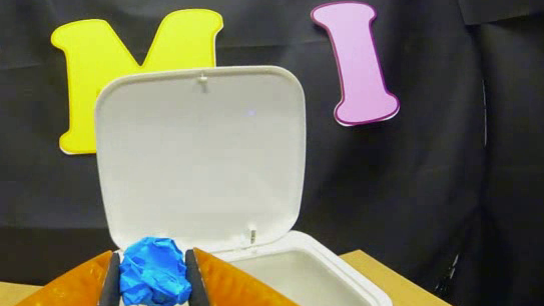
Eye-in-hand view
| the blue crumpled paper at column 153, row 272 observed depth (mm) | 121 |
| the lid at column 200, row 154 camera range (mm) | 267 |
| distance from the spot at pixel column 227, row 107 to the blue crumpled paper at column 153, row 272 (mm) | 177 |
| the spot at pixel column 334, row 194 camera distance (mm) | 718 |
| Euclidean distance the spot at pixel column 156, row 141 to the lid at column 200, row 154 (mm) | 40 |
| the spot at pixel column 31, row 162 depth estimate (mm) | 466 |
